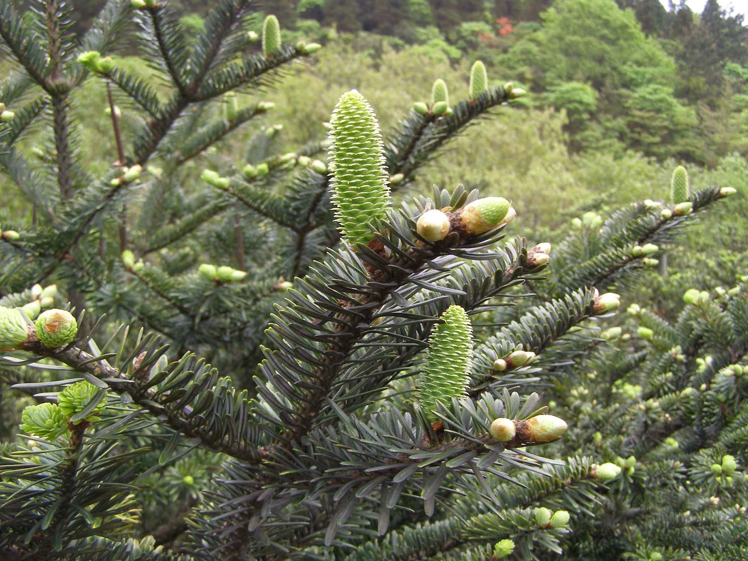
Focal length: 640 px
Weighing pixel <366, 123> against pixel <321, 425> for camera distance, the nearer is pixel <366, 123>.
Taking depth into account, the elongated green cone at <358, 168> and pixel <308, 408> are 11 centimetres apart.
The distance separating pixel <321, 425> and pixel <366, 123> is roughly 13 centimetres.
